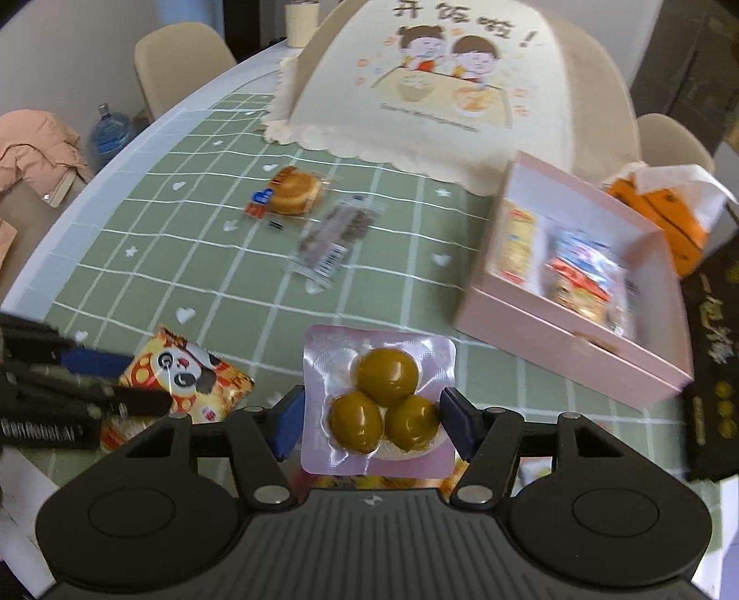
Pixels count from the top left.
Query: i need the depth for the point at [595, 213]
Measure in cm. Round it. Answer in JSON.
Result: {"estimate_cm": 31}
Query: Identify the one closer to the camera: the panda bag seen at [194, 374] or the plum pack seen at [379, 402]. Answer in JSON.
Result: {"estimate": "plum pack"}
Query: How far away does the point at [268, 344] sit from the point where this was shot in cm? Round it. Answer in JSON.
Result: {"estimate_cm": 23}
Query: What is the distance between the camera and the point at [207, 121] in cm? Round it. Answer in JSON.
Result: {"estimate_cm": 42}
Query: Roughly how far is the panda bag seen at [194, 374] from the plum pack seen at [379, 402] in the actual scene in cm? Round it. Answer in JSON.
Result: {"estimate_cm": 13}
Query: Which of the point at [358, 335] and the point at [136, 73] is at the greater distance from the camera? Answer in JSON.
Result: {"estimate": "point at [136, 73]"}
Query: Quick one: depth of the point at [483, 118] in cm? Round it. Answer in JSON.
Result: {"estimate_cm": 33}
